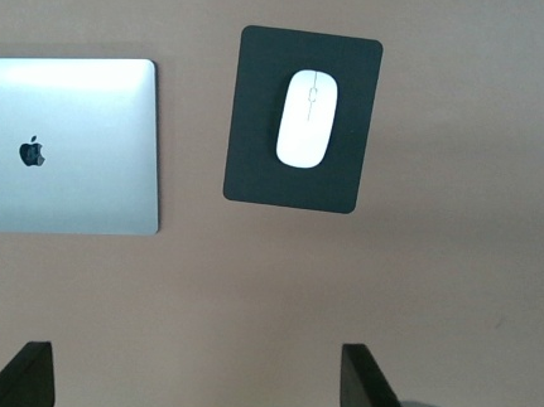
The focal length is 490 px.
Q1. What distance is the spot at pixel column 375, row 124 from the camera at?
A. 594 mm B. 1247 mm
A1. A.

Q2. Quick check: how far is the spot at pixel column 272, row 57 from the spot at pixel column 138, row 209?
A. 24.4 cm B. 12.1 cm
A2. A.

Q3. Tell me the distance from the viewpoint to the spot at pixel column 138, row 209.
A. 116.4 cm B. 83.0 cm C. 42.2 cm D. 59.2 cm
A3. D.

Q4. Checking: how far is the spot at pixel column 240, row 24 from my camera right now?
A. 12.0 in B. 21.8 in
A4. B.

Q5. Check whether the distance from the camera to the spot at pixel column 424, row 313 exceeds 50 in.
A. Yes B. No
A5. B.

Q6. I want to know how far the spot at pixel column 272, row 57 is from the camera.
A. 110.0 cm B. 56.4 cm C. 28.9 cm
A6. B.

